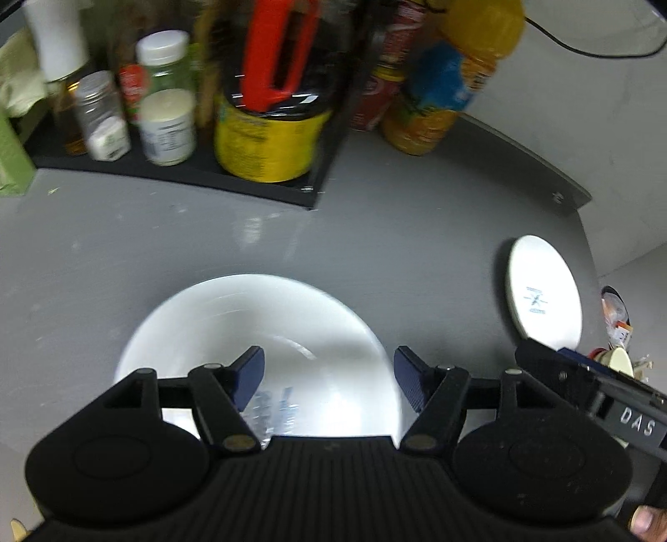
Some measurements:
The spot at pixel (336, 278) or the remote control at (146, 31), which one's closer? There isn't a remote control in this view.
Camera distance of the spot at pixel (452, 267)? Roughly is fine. 0.33 m
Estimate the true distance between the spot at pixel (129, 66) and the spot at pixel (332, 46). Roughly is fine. 0.18 m
